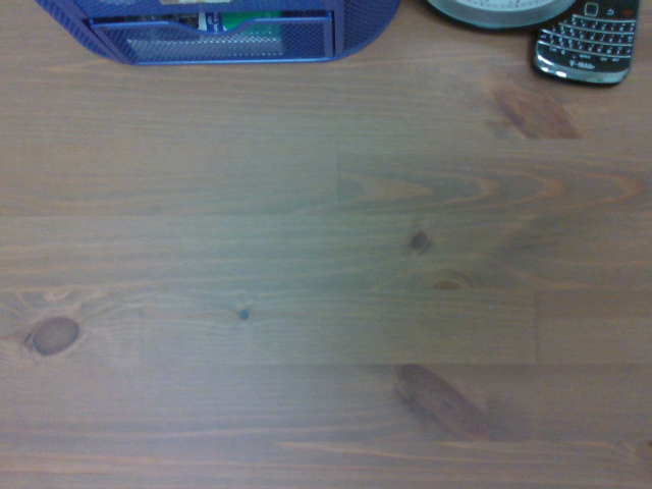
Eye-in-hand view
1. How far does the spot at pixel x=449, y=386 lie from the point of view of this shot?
0.375 m
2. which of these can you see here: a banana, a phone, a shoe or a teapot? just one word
phone
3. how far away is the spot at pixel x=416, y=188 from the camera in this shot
0.388 m
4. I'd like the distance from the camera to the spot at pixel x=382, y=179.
0.389 m
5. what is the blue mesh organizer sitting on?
the blue mesh organizer is sitting on the wooden table.
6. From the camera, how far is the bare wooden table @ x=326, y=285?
0.382 m
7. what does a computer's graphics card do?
it handles drawing the images and video you see on the screen.
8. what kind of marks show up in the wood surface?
dark knots and wavy grain lines
